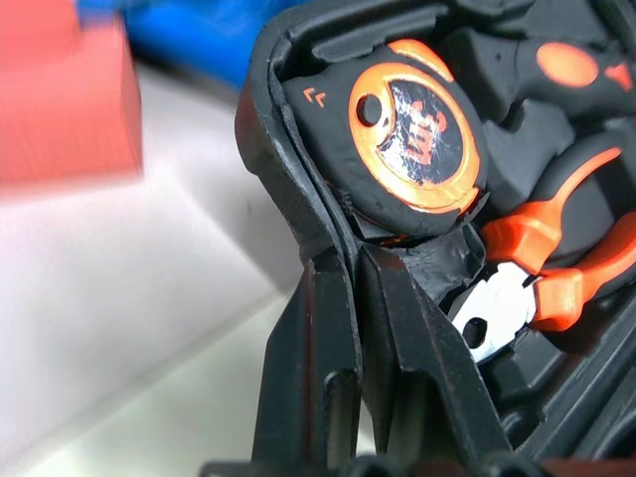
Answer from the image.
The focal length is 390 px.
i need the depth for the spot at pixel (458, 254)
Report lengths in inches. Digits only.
5
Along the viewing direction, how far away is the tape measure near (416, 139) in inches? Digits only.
4
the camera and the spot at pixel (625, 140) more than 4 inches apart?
yes
